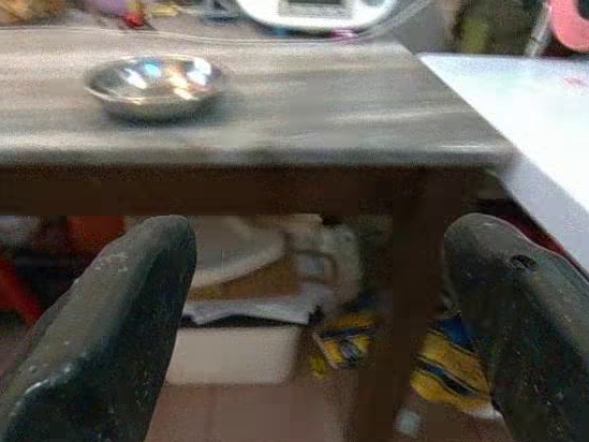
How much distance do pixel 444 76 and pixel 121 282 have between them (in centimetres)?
59.7

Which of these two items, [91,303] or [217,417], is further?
[217,417]

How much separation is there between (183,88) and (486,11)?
626 mm

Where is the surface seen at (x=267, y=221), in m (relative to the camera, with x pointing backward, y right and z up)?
(-0.903, -0.053, -0.001)

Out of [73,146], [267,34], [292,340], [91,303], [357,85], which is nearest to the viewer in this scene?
[91,303]

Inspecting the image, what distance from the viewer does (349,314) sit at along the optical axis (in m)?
0.928

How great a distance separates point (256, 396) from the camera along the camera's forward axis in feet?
3.027

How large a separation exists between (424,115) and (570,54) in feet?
1.263

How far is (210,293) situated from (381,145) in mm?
501

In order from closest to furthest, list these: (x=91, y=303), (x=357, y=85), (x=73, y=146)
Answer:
1. (x=91, y=303)
2. (x=73, y=146)
3. (x=357, y=85)

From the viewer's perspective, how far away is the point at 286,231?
36.36 inches

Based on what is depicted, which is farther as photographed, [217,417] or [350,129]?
[217,417]

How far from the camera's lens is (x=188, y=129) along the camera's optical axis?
39.1 centimetres

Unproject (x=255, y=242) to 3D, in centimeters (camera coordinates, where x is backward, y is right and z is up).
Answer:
(-85.0, -7.2, -4.1)

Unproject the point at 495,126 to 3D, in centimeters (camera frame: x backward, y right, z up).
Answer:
(-43.6, 19.5, 9.2)

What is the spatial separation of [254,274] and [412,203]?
1.495 feet

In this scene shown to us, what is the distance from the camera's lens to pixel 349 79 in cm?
53.6

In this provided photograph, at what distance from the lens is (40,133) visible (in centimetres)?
38.3

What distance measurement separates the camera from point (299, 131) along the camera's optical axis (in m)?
0.401

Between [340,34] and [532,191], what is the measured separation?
44.9 centimetres

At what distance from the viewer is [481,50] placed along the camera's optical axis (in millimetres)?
835

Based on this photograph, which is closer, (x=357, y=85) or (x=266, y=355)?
(x=357, y=85)

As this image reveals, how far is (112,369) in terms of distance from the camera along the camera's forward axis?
6.2 centimetres
